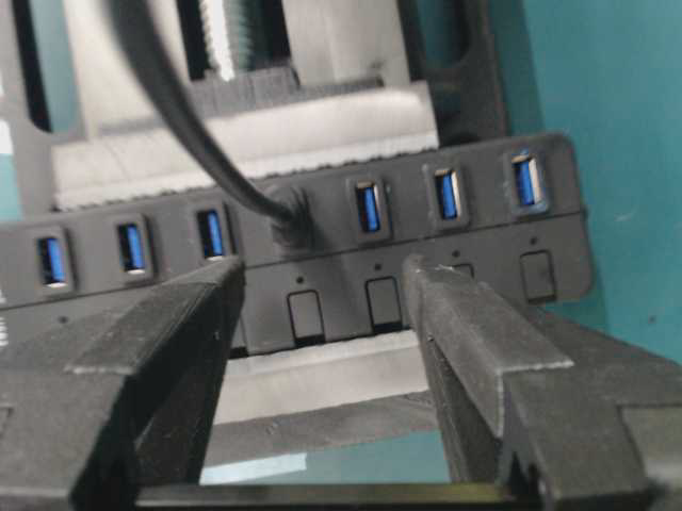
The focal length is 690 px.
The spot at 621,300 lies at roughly 237 mm from the camera.
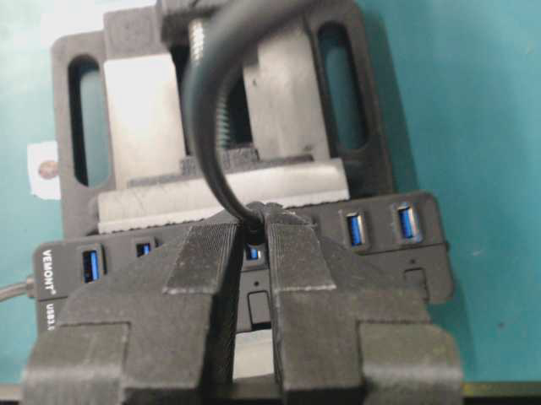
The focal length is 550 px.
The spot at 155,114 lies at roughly 251 mm from the camera.
